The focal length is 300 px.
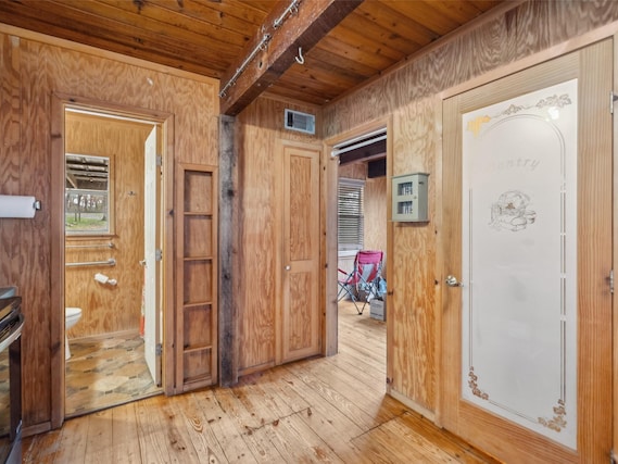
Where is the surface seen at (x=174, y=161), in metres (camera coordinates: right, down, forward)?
(-1.07, -0.56, 2.37)

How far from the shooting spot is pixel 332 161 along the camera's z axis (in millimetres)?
3170

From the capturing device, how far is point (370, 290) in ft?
16.0

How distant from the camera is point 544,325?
1615 millimetres

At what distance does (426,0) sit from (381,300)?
3.52m

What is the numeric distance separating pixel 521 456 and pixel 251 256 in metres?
2.23

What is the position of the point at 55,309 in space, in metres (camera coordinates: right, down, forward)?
(-1.67, 0.51, 1.96)

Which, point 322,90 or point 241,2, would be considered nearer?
point 241,2

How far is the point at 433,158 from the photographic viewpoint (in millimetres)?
2126

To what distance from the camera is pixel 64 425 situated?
1.98 m

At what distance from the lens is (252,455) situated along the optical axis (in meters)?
1.77

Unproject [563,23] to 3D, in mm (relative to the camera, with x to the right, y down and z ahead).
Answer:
(1250, -1028, 1544)

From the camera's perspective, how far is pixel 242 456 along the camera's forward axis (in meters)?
1.76

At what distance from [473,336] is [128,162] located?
3882 millimetres

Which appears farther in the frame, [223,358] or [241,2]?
[223,358]

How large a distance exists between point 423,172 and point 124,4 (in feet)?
6.92

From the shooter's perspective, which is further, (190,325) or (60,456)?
(190,325)

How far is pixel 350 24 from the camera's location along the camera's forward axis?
6.23 feet

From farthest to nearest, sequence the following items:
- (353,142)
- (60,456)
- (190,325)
1. (353,142)
2. (190,325)
3. (60,456)

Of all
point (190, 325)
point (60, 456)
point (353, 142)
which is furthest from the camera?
point (353, 142)

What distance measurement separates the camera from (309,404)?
2.29m

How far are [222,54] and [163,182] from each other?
1046 mm

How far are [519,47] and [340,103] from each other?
5.08 feet
